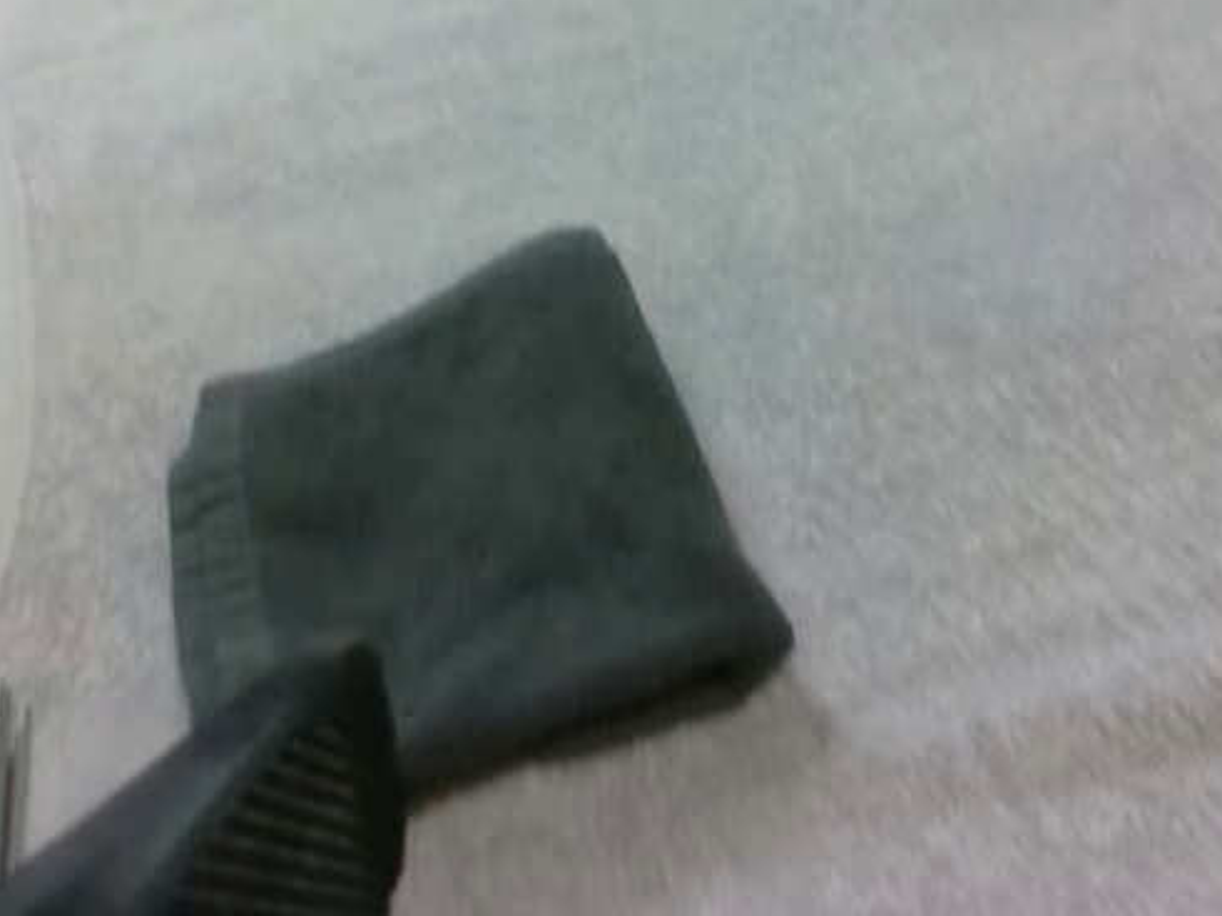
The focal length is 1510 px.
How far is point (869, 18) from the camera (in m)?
0.565
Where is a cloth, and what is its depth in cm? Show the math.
Position in the image: (469, 491)
Edge pixels: (184, 671), (696, 443)
Size in pixels = sqrt((696 - 184)^2 + (671 - 443)^2) = 560 px
Actual size: about 14.5 cm
Depth = focal length * actual size / size in pixels = 1510 * 14.5 / 560 = 39.1 cm
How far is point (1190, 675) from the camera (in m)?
0.372
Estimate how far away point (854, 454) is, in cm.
43.2
